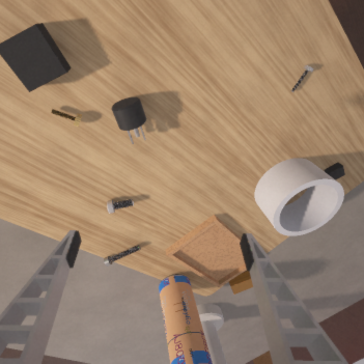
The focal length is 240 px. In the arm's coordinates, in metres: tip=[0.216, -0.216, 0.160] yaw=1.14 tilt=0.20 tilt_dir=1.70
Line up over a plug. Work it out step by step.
Plug: at (130, 115)
Where the gripper would land: (138, 124)
Error right in the image ~ -0.009 m
Error up in the image ~ 0.020 m
Image right, in the arm's axes = (cos(yaw), sin(yaw)) = (cos(1.14), sin(1.14)) = (0.418, 0.909)
Image up, in the arm's axes = (-sin(yaw), cos(yaw)) = (-0.909, 0.418)
Move = error right * image right + error up * image up = -0.009 * (0.418, 0.909) + 0.020 * (-0.909, 0.418) = (-0.022, 0.000) m
Target = tip + move = (0.216, -0.216) + (-0.022, 0.000) = (0.194, -0.216) m
Distance to move = sqrt((-0.022)**2 + 0.000**2) = 0.022 m
Lined up already (within 0.02 m)? 0.022 >= 0.02, so no
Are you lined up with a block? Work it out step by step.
Block: at (33, 56)
Where the gripper would land: (138, 124)
Error right in the image ~ -0.081 m
Error up in the image ~ 0.068 m
Image right, in the arm's axes = (cos(yaw), sin(yaw)) = (cos(1.14), sin(1.14)) = (0.418, 0.909)
Image up, in the arm's axes = (-sin(yaw), cos(yaw)) = (-0.909, 0.418)
Move = error right * image right + error up * image up = -0.081 * (0.418, 0.909) + 0.068 * (-0.909, 0.418) = (-0.096, -0.045) m
Target = tip + move = (0.216, -0.216) + (-0.096, -0.045) = (0.120, -0.261) m
Distance to move = sqrt((-0.096)**2 + (-0.045)**2) = 0.106 m
Lined up (within 0.02 m)? 0.106 >= 0.02, so no
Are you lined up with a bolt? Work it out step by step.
Bolt: at (67, 116)
Where the gripper would land: (138, 124)
Error right in the image ~ -0.067 m
Error up in the image ~ 0.013 m
Image right, in the arm's axes = (cos(yaw), sin(yaw)) = (cos(1.14), sin(1.14)) = (0.418, 0.909)
Image up, in the arm's axes = (-sin(yaw), cos(yaw)) = (-0.909, 0.418)
Move = error right * image right + error up * image up = -0.067 * (0.418, 0.909) + 0.013 * (-0.909, 0.418) = (-0.040, -0.055) m
Target = tip + move = (0.216, -0.216) + (-0.040, -0.055) = (0.176, -0.271) m
Distance to move = sqrt((-0.040)**2 + (-0.055)**2) = 0.068 m
Lined up (within 0.02 m)? 0.068 >= 0.02, so no
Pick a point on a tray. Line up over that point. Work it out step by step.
Tray: at (210, 252)
Where the gripper would land: (138, 124)
Error right in the image ~ 0.106 m
Error up in the image ~ -0.218 m
Image right, in the arm's axes = (cos(yaw), sin(yaw)) = (cos(1.14), sin(1.14)) = (0.418, 0.909)
Image up, in the arm's axes = (-sin(yaw), cos(yaw)) = (-0.909, 0.418)
Move = error right * image right + error up * image up = 0.106 * (0.418, 0.909) + (-0.218) * (-0.909, 0.418) = (0.242, 0.005) m
Target = tip + move = (0.216, -0.216) + (0.242, 0.005) = (0.458, -0.211) m
Distance to move = sqrt(0.242**2 + 0.005**2) = 0.242 m
Lined up already (within 0.02 m)? 0.242 >= 0.02, so no
